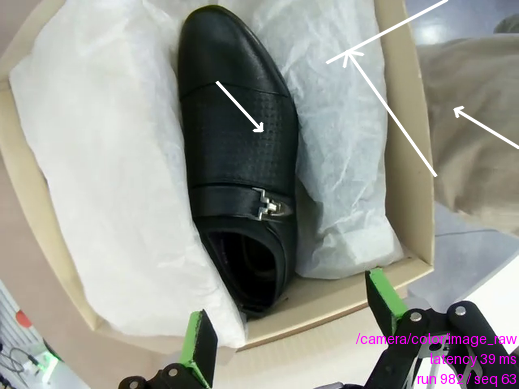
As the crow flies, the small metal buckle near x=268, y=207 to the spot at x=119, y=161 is 4.7 in.
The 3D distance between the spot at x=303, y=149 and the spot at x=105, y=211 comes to 7.0 in.
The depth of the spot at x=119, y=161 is 8.0 in.
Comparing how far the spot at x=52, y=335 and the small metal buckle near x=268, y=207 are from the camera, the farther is the spot at x=52, y=335.
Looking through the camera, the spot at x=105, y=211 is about 8.9 in away.
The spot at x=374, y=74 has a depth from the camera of 8.5 in.
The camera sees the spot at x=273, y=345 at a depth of 11.8 in.
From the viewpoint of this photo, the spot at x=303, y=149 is 9.6 in away.
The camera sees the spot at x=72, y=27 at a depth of 6.5 in.
